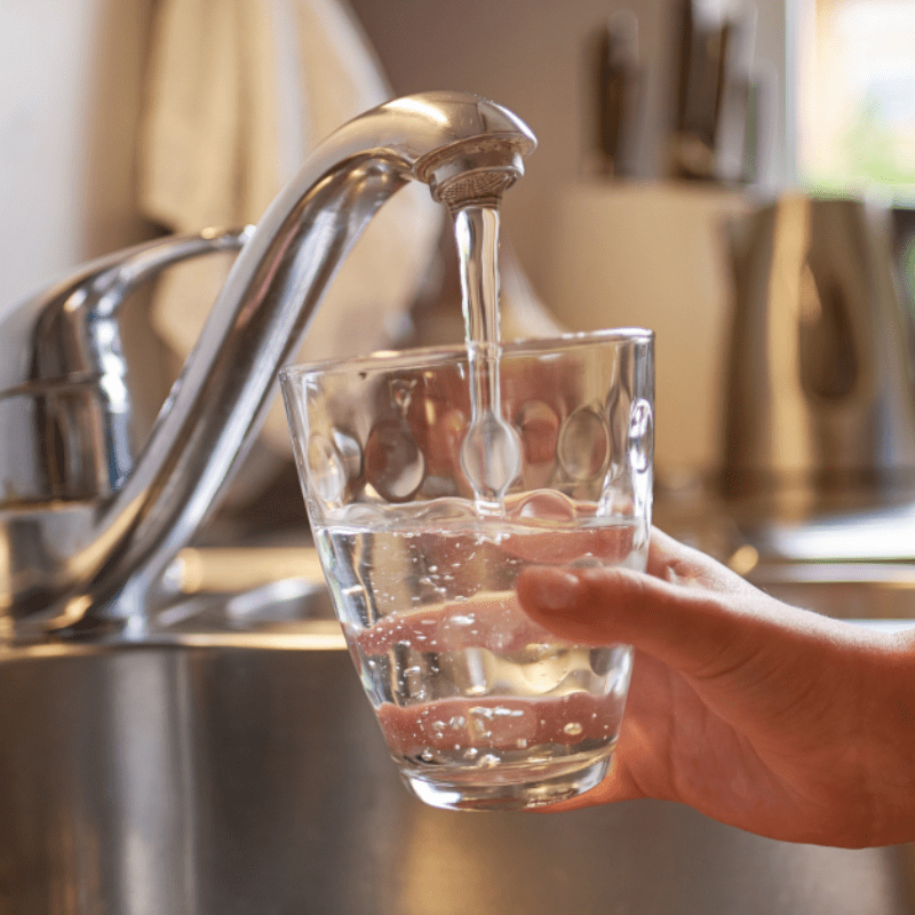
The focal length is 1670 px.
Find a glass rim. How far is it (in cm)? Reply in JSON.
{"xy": [460, 351], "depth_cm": 36.9}
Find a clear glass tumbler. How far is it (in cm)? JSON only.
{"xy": [476, 549], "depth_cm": 36.8}
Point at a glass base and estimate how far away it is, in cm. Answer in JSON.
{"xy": [506, 786], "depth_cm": 38.0}
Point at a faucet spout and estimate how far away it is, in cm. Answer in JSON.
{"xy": [275, 334], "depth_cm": 47.3}
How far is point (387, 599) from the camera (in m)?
0.377
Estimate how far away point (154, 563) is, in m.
0.532
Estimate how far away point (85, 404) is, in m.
0.528
